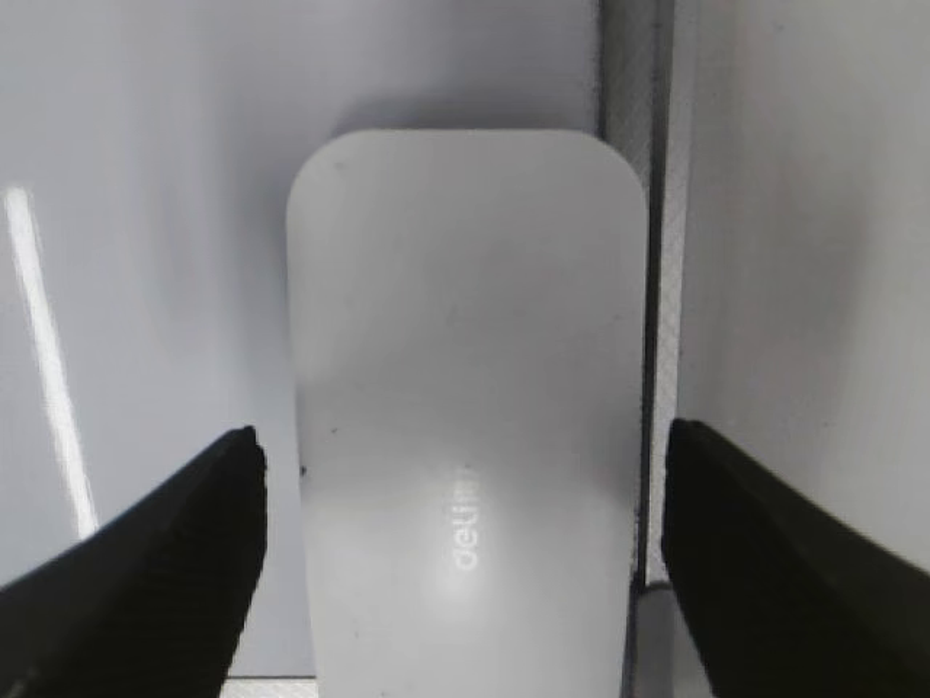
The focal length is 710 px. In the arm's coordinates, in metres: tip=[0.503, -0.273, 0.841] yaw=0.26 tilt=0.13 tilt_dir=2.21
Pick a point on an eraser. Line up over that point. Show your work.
Eraser: pixel (467, 391)
Going straight down, the gripper lands at: (463, 436)
Gap right in the picture ≈ 0.001 m
Gap up in the picture ≈ 0.008 m
Picture right, in the arm's axes = (cos(yaw), sin(yaw)) = (cos(0.26), sin(0.26)) = (0.966, 0.257)
Picture up, in the arm's axes = (-sin(yaw), cos(yaw)) = (-0.257, 0.966)
Move = gap right × picture right + gap up × picture up = 0.001 × (0.966, 0.257) + 0.008 × (-0.257, 0.966) = (-0.001, 0.008) m
Goal = tip + move = (0.503, -0.273) + (-0.001, 0.008) = (0.502, -0.265) m
Length of the move = √((-0.001)² + 0.008²) = 0.008 m
Lined up to begin with (within 0.02 m)? 0.008 < 0.02, so yes
